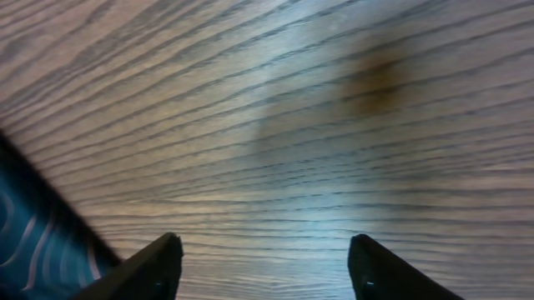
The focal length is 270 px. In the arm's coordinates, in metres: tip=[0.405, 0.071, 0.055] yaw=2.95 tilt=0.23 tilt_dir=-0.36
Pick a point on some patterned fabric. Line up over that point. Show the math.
Patterned fabric: at (51, 263)
Where the gripper would land: (290, 170)
Error right in the image ≈ -0.195 m
Error up in the image ≈ -0.106 m
Image right, in the arm's axes = (cos(yaw), sin(yaw)) = (cos(2.95), sin(2.95)) = (-0.982, 0.190)
Image up, in the arm's axes = (-sin(yaw), cos(yaw)) = (-0.190, -0.982)
Move = error right × image right + error up × image up = -0.195 × (-0.982, 0.190) + (-0.106) × (-0.190, -0.982) = (0.212, 0.067) m
Target = tip + move = (0.405, 0.071) + (0.212, 0.067) = (0.617, 0.138) m
Length of the move = √(0.212² + 0.067²) = 0.222 m
Already lined up (within 0.02 m)? 0.222 ≥ 0.02, so no
